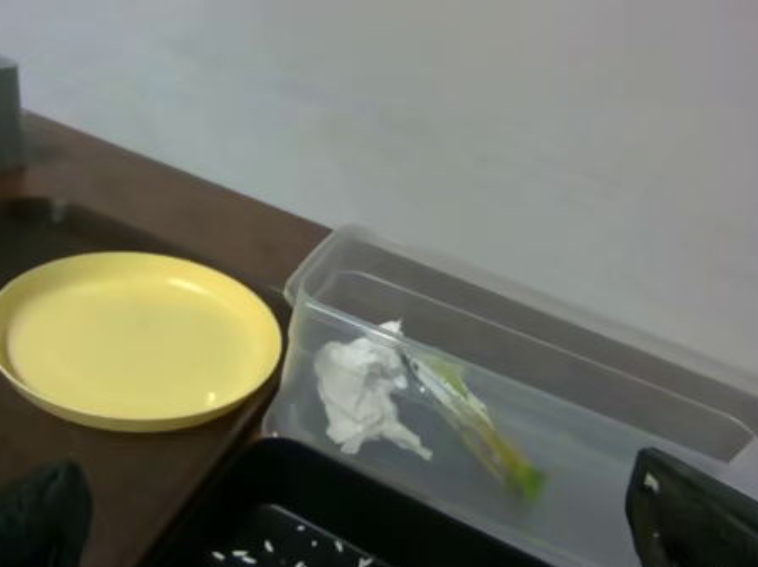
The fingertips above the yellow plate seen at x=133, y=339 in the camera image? No.
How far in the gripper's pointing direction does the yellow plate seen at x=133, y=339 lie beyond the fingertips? 25.5 centimetres.
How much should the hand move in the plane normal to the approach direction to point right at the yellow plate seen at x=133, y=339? Left: 14.7 centimetres; down: 10.7 centimetres.
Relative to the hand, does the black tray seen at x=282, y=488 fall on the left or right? Left.
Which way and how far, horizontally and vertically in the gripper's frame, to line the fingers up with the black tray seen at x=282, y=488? Left: 3.5 centimetres; down: 13.9 centimetres.
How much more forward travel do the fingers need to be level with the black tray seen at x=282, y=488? 14.9 centimetres.
